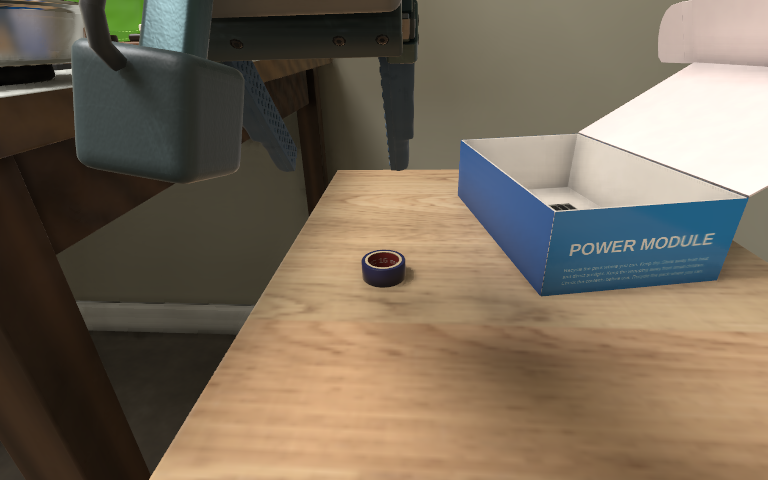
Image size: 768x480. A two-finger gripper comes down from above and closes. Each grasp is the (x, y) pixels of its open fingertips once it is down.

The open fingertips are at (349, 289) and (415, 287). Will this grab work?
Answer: No

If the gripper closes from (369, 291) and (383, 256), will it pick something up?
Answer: Yes

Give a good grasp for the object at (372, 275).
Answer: [[348, 274], [417, 272]]

